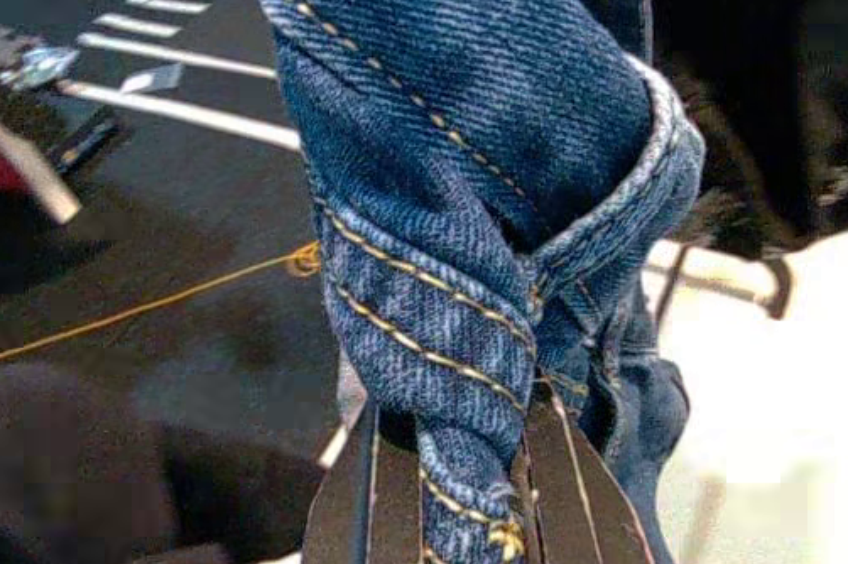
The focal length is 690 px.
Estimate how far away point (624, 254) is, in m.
0.09
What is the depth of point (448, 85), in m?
0.08
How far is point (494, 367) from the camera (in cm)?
7.4
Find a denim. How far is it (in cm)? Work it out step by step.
Position in the image: (500, 162)
Edge pixels: (323, 275), (694, 195)
Size in the image = √((694 - 323)² + (275 - 195)²) = 380 px
Actual size ≈ 4.8 cm
Distance = focal length · actual size / size in the image = 690 · 4.8 / 380 = 8.7 cm
